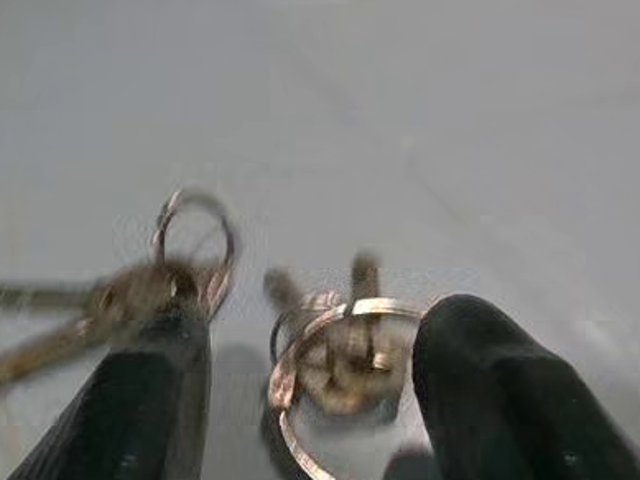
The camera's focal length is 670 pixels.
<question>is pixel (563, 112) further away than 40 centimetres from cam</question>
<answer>Nope.</answer>
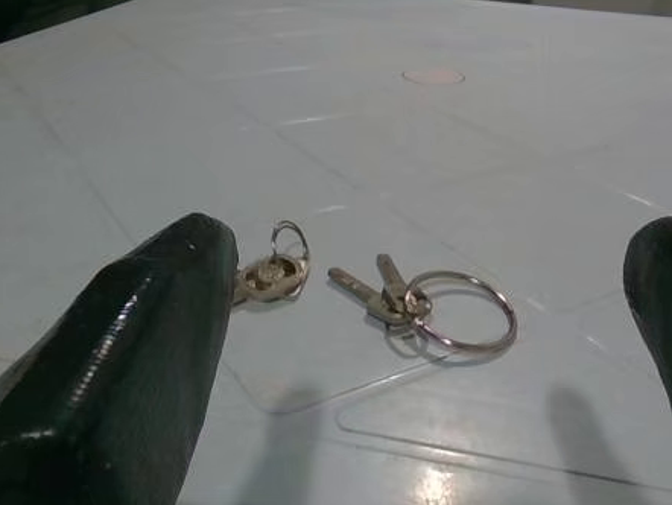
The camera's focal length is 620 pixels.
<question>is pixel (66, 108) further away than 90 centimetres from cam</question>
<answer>Nope.</answer>
